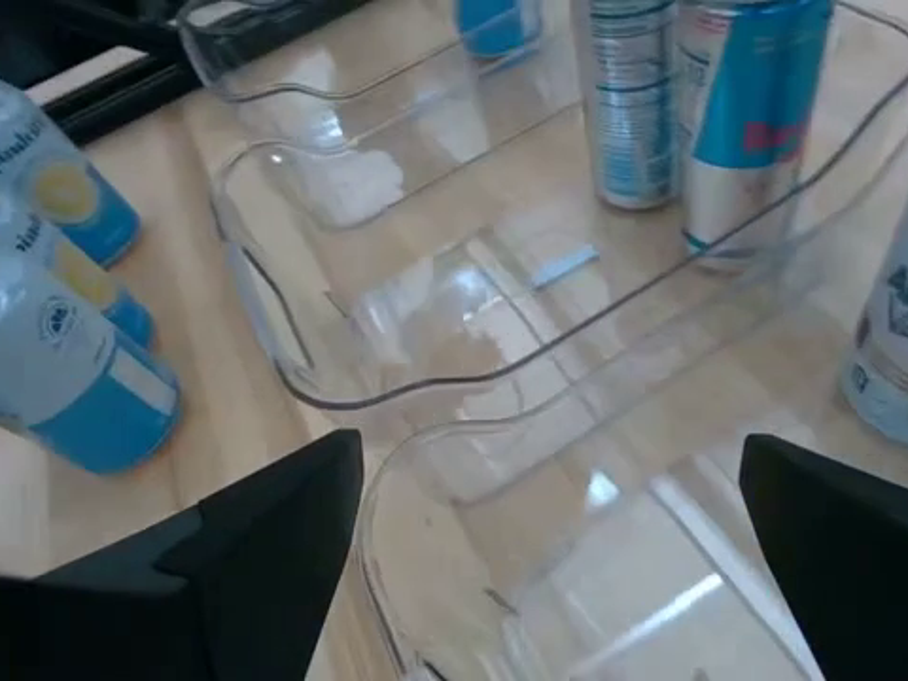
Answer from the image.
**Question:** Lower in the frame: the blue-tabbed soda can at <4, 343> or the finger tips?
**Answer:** the finger tips

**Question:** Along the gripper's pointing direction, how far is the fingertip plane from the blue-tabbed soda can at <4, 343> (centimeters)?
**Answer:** 13.5

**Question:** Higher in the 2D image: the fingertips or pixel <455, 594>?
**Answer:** the fingertips

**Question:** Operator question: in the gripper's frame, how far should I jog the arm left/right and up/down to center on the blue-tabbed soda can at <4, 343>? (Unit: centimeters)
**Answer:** 21.2 left; 3.2 down

